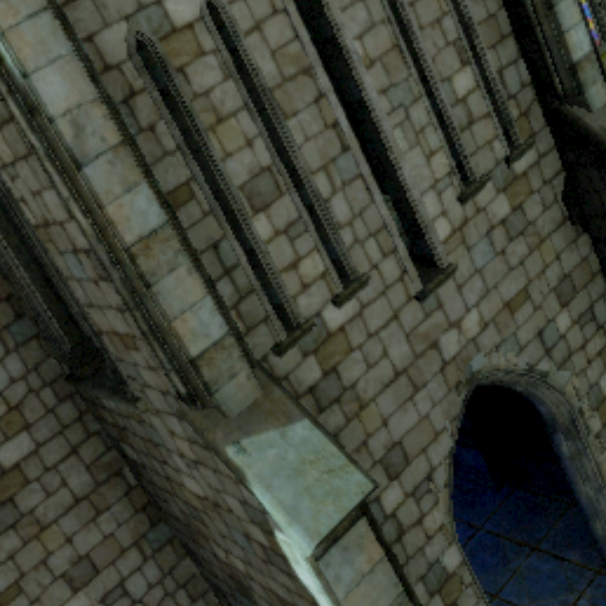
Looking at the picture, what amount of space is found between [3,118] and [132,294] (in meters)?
1.94

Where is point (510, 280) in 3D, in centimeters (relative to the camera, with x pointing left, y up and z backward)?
(-269, 30, -1044)

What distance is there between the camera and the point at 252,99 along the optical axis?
8.15 metres

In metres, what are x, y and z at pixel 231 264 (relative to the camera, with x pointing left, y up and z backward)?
(0.78, 0.41, -7.83)

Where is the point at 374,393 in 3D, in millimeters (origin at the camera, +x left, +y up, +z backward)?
(-794, -1064, -9071)

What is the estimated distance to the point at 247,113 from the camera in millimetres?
7883

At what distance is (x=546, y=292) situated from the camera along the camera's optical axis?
10882 mm

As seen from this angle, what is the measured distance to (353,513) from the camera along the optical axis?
7540 mm

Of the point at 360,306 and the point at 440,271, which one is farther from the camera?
the point at 440,271

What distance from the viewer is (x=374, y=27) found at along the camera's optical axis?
8.90m

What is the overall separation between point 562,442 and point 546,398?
0.87m

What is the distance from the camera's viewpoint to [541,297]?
1083 centimetres

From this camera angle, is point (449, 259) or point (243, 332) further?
point (449, 259)

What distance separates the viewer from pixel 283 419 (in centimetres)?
740

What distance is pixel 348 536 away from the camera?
296 inches

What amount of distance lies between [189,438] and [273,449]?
1006 millimetres

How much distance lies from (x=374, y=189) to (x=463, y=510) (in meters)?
8.99

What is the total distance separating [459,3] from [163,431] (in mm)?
6430

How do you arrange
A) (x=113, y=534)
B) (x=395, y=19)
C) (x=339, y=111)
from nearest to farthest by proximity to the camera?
(x=339, y=111) < (x=395, y=19) < (x=113, y=534)

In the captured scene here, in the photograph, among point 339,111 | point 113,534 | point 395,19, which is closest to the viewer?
point 339,111

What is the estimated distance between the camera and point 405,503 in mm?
9418

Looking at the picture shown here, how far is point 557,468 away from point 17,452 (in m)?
10.0

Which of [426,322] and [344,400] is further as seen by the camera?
[426,322]
